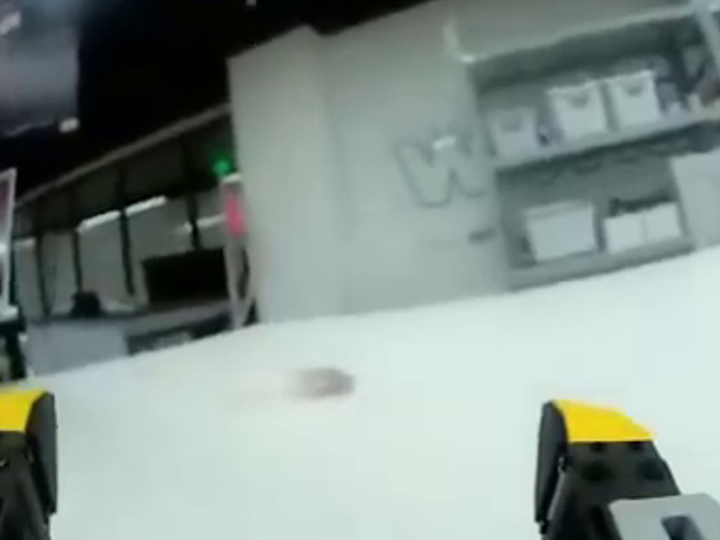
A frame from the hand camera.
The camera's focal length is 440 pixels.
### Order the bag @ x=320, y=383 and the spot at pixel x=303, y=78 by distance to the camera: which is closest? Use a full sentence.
When the bag @ x=320, y=383 and the spot at pixel x=303, y=78 are compared by distance to the camera, the closer is the bag @ x=320, y=383.

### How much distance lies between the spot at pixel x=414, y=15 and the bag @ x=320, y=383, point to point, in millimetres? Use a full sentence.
Between the spot at pixel x=414, y=15 and the bag @ x=320, y=383, the distance is 3084 millimetres.

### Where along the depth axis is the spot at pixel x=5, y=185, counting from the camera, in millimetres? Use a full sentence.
The spot at pixel x=5, y=185 has a depth from the camera of 579 millimetres.

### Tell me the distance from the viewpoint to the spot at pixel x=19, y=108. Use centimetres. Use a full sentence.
The distance from the camera to the spot at pixel x=19, y=108 is 56.3 centimetres.

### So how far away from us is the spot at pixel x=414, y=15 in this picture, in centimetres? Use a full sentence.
From where the picture was taken, the spot at pixel x=414, y=15 is about 284.9 centimetres away.

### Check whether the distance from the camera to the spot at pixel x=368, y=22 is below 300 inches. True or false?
true

